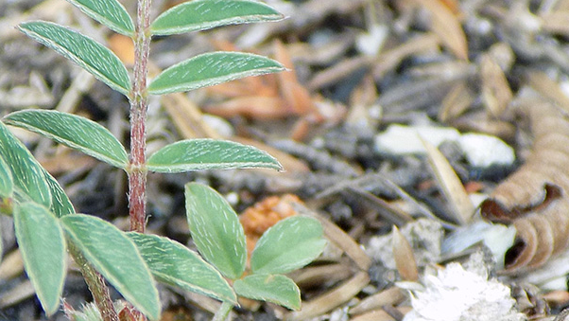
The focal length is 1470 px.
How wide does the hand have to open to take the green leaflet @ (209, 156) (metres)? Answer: ~0.004 metres
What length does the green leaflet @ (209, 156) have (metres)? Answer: ~0.018 metres
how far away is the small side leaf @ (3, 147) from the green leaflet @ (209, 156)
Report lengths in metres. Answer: ~0.030 metres
